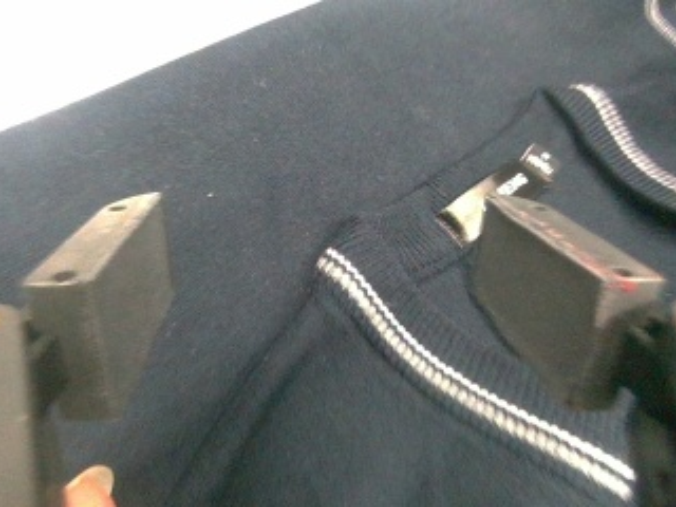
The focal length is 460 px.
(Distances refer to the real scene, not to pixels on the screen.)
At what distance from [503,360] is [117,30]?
0.202 meters

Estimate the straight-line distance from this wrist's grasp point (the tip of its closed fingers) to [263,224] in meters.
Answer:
0.058

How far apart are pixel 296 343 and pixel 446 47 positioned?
16.3 centimetres

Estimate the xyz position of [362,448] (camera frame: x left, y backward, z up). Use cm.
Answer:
(-0.7, -13.9, -5.9)

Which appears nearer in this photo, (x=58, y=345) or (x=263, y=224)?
(x=58, y=345)

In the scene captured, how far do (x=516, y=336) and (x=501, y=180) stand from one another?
0.388ft

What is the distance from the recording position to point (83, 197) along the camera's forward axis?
0.486ft

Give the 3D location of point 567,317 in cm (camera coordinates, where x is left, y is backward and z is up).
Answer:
(-4.0, -8.3, -1.1)

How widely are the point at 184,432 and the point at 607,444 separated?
0.126m

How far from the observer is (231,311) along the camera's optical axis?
14.6cm

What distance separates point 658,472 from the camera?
0.223 feet

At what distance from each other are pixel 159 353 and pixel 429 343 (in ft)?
0.281

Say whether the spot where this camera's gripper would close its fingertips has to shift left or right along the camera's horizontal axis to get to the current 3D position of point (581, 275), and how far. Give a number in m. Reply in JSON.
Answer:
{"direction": "right", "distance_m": 0.045}

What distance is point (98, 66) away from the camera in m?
0.179

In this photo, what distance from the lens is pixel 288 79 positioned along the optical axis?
0.187 metres

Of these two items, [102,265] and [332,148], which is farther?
[332,148]

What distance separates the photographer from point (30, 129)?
150 mm

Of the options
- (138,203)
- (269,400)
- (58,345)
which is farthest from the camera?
(269,400)

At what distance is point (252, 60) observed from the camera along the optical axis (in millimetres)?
184

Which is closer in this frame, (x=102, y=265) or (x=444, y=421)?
(x=102, y=265)

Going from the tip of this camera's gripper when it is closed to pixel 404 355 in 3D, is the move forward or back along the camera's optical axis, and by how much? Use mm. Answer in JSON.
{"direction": "forward", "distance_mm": 45}

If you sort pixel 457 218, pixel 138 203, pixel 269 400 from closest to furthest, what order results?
1. pixel 138 203
2. pixel 269 400
3. pixel 457 218

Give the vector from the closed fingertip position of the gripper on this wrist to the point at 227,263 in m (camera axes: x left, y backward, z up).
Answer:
(0.033, -0.044, -0.008)

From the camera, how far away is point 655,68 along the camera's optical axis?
26.4 cm

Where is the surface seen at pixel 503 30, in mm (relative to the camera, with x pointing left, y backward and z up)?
(-85, -244, 115)

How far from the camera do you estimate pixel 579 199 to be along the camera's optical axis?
0.689 ft

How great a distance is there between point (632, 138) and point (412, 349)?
164mm
